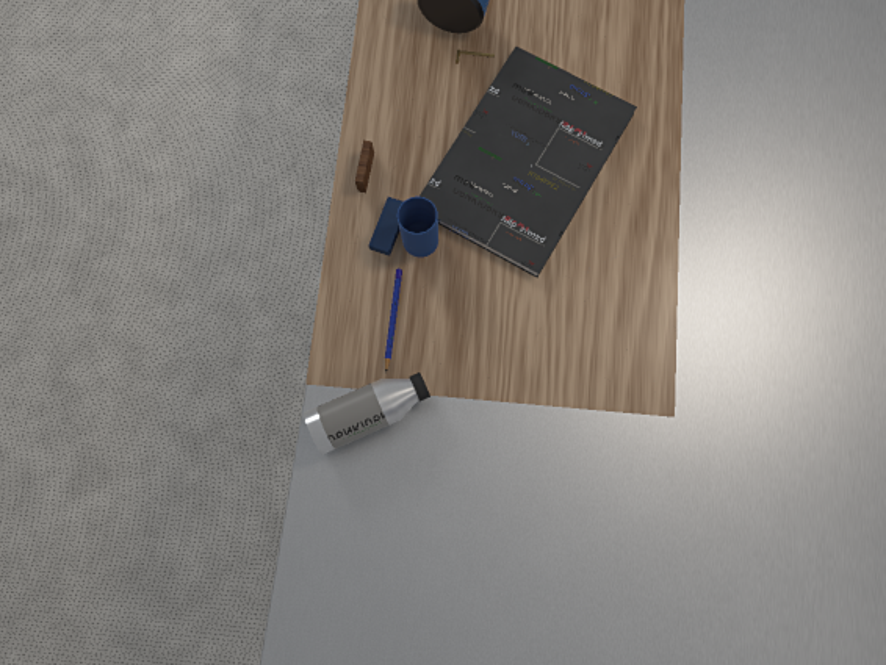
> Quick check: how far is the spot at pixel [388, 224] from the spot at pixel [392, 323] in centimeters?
12
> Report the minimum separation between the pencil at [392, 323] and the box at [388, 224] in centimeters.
2
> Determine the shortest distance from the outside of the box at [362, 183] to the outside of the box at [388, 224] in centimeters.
3
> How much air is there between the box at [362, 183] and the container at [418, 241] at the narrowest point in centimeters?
7
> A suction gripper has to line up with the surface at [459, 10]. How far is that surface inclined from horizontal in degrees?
90
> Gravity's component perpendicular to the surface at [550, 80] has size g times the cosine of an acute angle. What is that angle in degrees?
0
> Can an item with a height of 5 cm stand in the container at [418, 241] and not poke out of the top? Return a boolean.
True
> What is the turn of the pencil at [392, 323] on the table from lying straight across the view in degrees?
84
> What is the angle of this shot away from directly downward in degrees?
15
